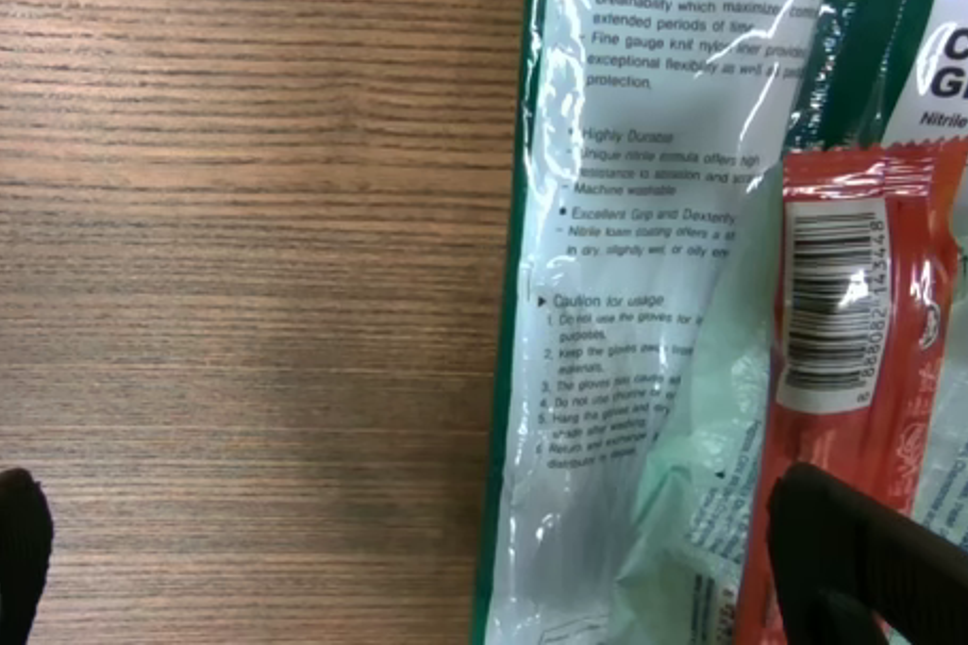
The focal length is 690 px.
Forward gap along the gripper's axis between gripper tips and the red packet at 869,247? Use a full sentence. Counting only the direction the gripper points, the red packet at 869,247 is ahead of the jaw tips by 2.0 centimetres.
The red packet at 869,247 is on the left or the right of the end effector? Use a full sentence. The lateral correction needed for the red packet at 869,247 is to the right.
